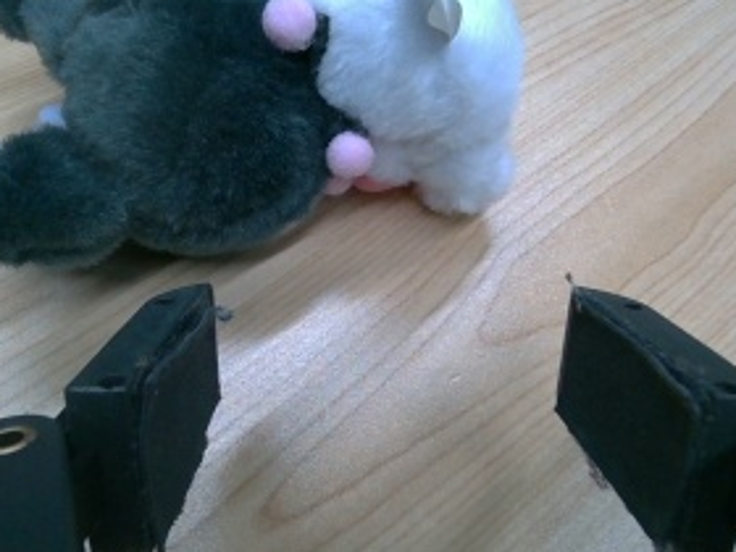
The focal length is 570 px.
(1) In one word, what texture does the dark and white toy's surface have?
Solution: Fuzzy
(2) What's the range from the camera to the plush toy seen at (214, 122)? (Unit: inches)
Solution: 4.1 inches
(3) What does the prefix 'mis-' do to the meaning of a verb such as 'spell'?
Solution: It adds the meaning of doing something wrongly, so 'misspell' means to spell incorrectly.
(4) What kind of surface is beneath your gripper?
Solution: A light wood-grain surface
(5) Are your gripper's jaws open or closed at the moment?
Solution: My gripper's jaws are open, with a gap between them.
